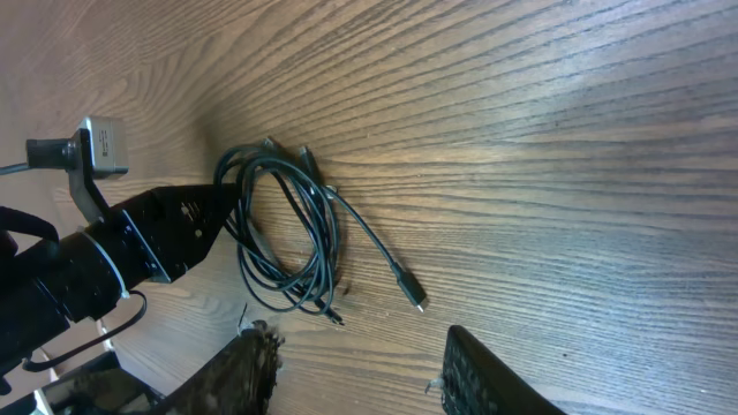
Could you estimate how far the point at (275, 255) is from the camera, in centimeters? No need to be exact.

38 cm

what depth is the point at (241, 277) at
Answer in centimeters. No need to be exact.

42 cm

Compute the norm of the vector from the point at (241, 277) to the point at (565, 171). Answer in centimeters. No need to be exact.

35 cm

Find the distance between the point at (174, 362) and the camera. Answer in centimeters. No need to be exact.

64 cm

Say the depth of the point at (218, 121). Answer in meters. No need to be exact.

0.36 m

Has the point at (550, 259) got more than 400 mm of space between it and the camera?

nope

